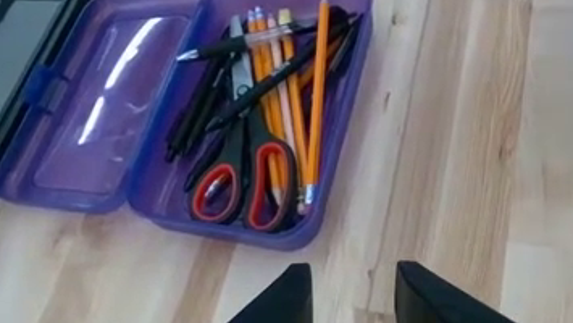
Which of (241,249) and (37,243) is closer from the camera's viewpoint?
(241,249)

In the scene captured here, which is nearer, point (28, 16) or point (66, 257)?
point (66, 257)

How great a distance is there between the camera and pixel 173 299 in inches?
13.94

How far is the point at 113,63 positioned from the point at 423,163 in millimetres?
292

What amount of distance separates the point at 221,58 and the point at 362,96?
0.115 meters

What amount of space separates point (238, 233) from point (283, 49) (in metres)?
0.160

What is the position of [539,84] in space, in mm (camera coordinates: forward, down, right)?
(359, -53, 177)

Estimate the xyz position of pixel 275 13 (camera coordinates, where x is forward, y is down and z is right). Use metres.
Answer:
(0.443, -0.122, -0.009)

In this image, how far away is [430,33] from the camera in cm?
40.6

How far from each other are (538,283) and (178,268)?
234mm

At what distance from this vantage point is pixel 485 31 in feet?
1.290

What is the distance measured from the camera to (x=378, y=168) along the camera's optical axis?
1.184 ft

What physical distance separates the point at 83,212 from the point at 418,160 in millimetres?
246

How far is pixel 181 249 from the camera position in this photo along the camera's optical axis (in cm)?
37.2

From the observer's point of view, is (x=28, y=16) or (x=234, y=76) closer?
(x=234, y=76)

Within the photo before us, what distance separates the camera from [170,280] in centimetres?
36.3

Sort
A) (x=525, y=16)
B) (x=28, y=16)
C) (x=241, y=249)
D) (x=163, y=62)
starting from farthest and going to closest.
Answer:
(x=28, y=16)
(x=163, y=62)
(x=525, y=16)
(x=241, y=249)

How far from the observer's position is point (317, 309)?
1.064ft

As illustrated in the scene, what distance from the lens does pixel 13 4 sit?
208.0cm

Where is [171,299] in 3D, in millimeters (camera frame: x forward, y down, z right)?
(355, 94, -78)

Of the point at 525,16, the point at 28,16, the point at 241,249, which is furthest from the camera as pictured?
the point at 28,16

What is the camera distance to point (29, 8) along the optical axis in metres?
2.035
